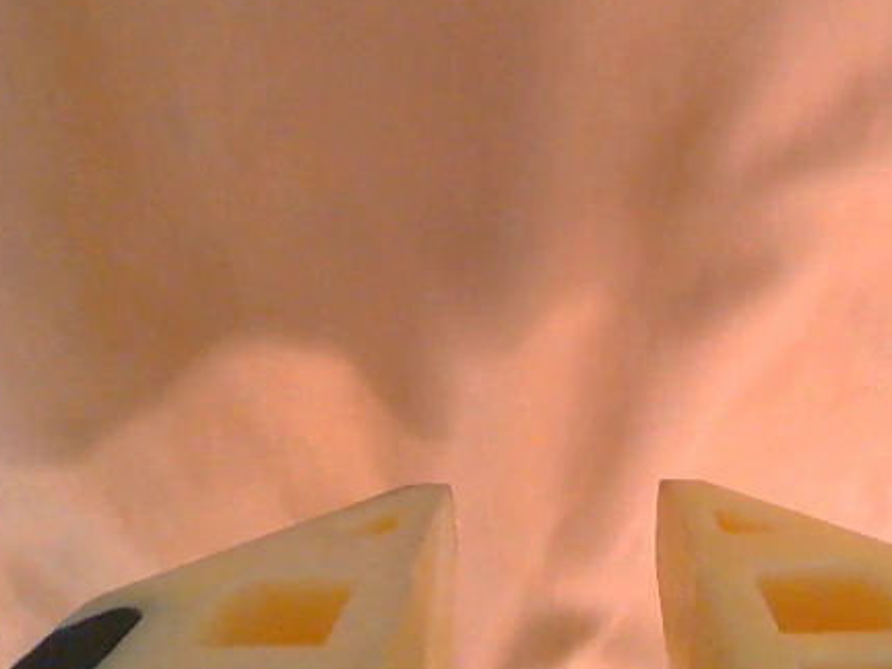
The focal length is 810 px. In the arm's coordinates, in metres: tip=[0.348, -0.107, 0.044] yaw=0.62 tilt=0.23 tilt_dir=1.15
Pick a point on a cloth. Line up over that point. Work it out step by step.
Cloth: at (552, 118)
Spot straight below the gripper: (512, 392)
Error right in the picture: about 0.006 m
Error up in the picture: about 0.041 m
Picture right, in the arm's axes = (cos(yaw), sin(yaw)) = (cos(0.62), sin(0.62)) = (0.814, 0.581)
Picture up, in the arm's axes = (-sin(yaw), cos(yaw)) = (-0.581, 0.814)
Move = error right * picture right + error up * picture up = 0.006 * (0.814, 0.581) + 0.041 * (-0.581, 0.814) = (-0.019, 0.037) m
Target = tip + move = (0.348, -0.107) + (-0.019, 0.037) = (0.329, -0.070) m
Length of the move = sqrt((-0.019)^2 + 0.037^2) = 0.042 m
Lined up before moving (within 0.02 m)? 0.042 >= 0.02, so no
